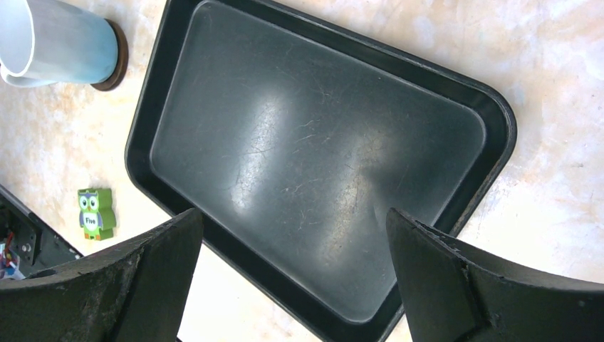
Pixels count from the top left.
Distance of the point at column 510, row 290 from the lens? I'd say 2.4 inches.
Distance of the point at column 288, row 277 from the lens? I'd say 12.1 inches.
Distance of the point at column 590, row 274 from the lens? I'd say 8.1 inches.
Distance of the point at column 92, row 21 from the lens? I'd say 13.9 inches.
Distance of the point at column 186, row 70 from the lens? I'd say 13.5 inches.
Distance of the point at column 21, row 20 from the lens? I'd say 13.2 inches.
